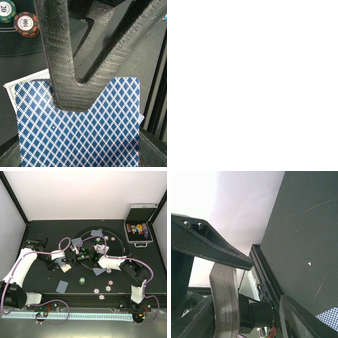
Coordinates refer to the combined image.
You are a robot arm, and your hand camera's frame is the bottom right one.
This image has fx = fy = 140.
### What planar nudge makes the fingers point straight at the card @ (336, 320)? In millimetres, please. Roughly is fine.
137 mm right / 109 mm down.

### Tell me the distance from the viewpoint to the card @ (336, 320). In millimetres, please. Roughly is fine.
206 mm.

